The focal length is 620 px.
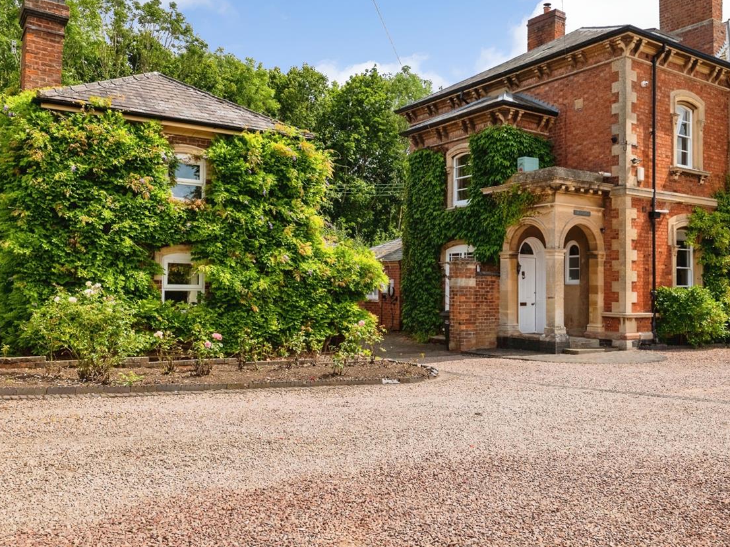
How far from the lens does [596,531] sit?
4.12 m

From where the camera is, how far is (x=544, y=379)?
1158 centimetres

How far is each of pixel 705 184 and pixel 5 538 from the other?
19.8 m

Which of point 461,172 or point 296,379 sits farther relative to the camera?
point 461,172

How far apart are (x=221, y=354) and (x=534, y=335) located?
333 inches

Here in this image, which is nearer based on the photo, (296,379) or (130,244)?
(296,379)

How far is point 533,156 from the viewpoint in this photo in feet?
59.2

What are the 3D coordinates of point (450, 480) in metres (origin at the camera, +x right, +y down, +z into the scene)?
(0.73, 1.76, 5.25)

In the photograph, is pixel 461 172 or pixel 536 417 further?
pixel 461 172

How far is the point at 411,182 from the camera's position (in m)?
21.6

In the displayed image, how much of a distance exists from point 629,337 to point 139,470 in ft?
46.1

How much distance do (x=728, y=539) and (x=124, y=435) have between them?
5989mm

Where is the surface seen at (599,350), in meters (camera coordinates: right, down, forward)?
(6.22, 2.06, 16.16)

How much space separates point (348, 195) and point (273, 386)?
104ft

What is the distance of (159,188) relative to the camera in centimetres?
1357

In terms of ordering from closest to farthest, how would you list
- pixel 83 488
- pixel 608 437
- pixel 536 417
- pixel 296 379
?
pixel 83 488, pixel 608 437, pixel 536 417, pixel 296 379

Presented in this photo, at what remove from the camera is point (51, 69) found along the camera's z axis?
15087 millimetres

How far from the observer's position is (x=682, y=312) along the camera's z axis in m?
16.6

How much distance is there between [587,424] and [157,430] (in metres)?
5.09

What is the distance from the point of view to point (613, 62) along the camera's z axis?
1686 cm

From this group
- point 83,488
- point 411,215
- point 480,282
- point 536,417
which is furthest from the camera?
point 411,215

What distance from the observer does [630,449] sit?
6.21 meters

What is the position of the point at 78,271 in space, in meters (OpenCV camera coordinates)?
(-5.58, -0.03, 12.71)
